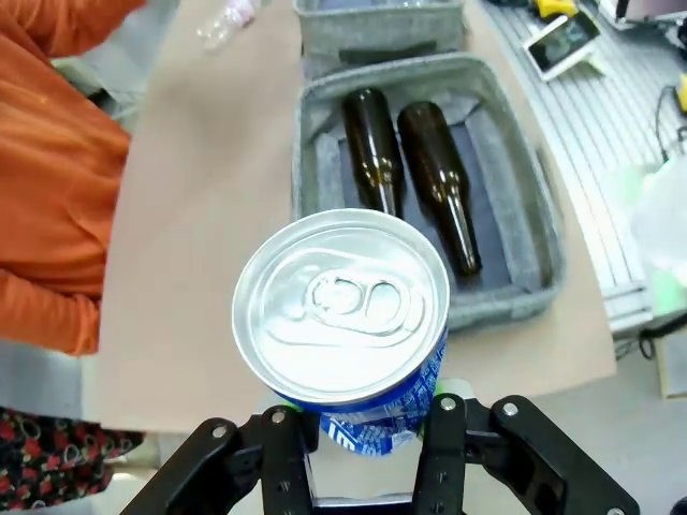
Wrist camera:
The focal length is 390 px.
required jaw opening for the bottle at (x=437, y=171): 0.052 meters
